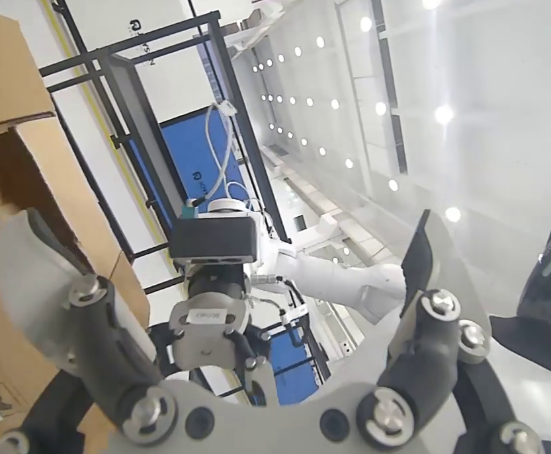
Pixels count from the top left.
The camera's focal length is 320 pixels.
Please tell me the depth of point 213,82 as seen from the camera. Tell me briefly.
It's 3.03 m away.
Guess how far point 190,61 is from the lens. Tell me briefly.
Estimated at 2.84 m.
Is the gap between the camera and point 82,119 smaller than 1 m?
No.
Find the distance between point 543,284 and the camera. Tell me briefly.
It's about 0.49 m away.
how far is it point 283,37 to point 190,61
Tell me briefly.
Looks like 4.63 m.
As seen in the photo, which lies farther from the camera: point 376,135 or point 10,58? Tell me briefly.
That's point 376,135.
